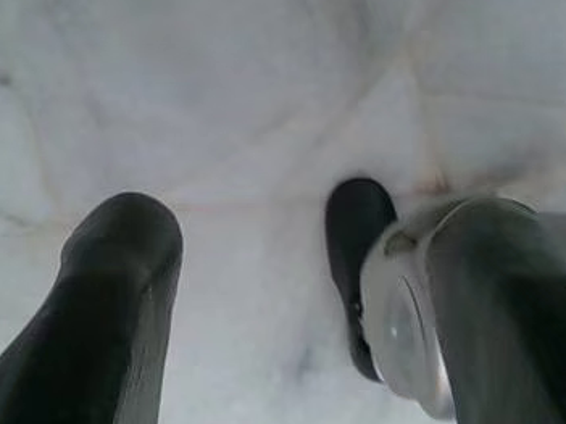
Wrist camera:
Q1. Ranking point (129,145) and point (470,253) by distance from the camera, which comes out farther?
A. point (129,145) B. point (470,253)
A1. A

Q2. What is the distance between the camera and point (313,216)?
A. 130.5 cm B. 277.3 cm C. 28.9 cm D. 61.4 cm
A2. D

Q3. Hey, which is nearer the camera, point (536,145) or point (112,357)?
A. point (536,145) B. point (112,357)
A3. B

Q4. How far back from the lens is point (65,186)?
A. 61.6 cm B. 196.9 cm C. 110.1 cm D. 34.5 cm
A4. A

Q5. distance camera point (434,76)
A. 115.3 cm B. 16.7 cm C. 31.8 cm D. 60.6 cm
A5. D

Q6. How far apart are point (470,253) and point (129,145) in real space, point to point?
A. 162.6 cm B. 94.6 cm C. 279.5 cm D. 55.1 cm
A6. D

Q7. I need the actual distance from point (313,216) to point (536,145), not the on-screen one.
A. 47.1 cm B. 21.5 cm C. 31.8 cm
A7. B

